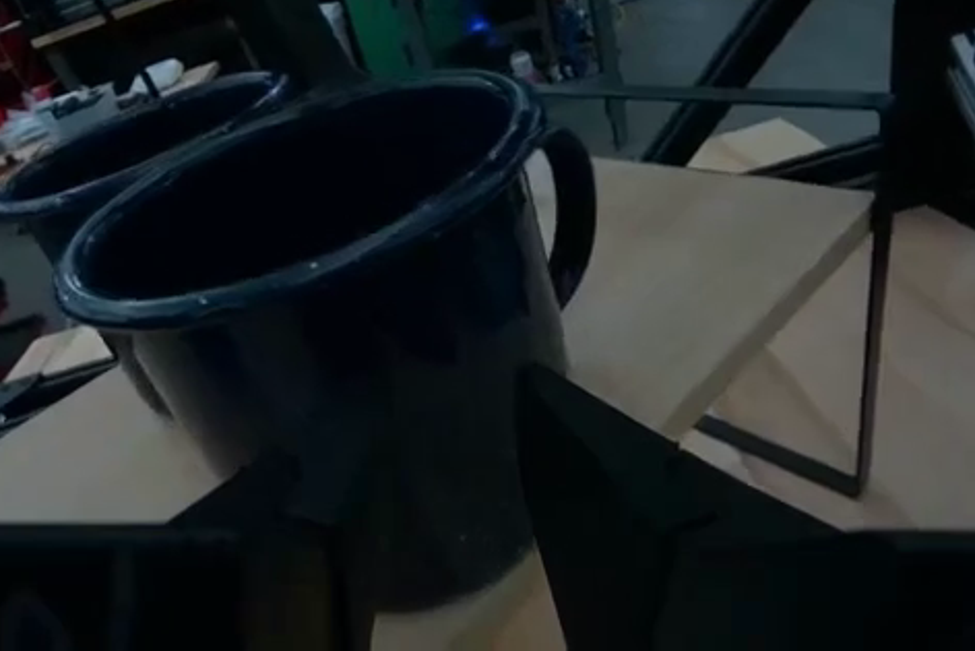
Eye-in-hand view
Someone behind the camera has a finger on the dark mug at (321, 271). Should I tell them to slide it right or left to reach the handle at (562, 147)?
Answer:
Right.
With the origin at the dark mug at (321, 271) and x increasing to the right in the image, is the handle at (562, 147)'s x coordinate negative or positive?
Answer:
Positive.
